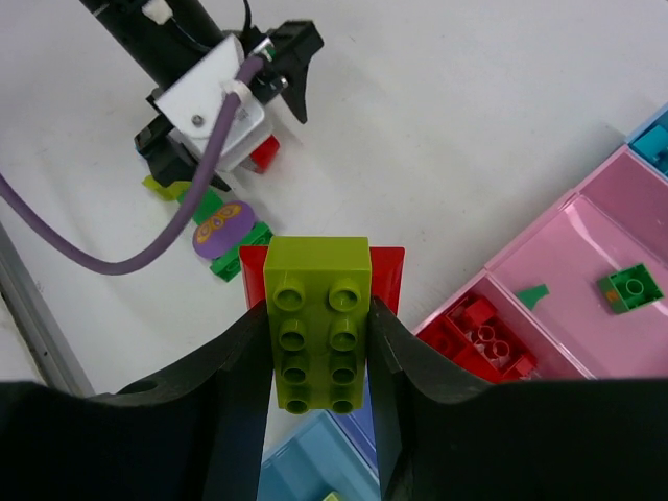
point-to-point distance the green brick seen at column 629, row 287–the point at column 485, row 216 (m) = 0.129
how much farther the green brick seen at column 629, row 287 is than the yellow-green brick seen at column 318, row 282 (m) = 0.212
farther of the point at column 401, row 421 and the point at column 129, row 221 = point at column 129, row 221
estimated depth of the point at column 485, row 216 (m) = 0.383
